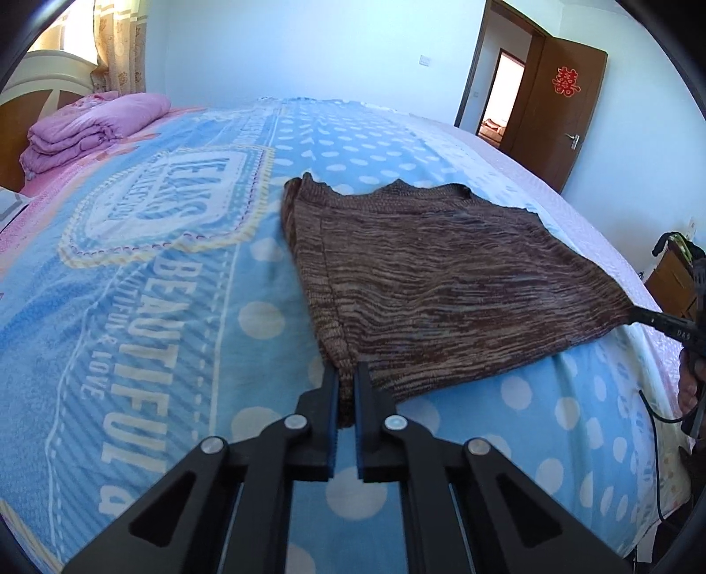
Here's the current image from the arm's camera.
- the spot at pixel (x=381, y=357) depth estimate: 16 cm
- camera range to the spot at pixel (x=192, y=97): 138 cm
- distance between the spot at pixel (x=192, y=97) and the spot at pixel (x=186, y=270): 221 cm
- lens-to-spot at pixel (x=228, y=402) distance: 13 cm
